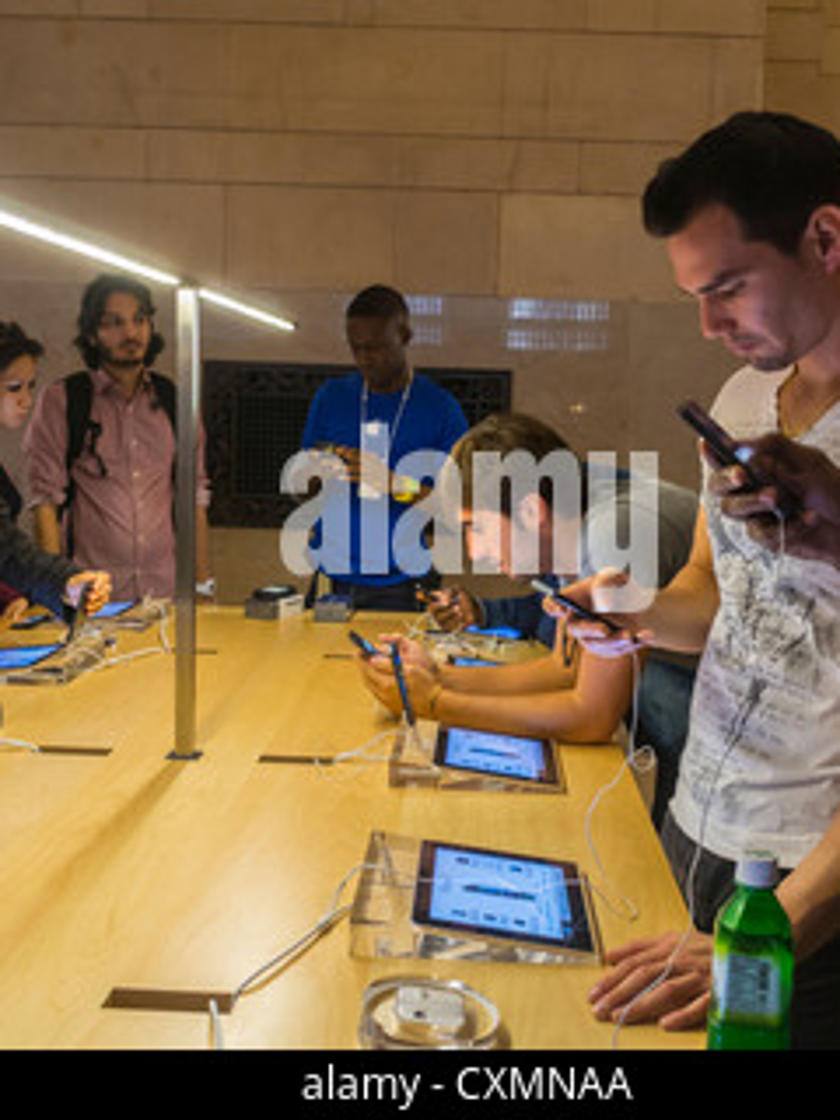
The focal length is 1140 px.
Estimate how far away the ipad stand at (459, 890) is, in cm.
121.8
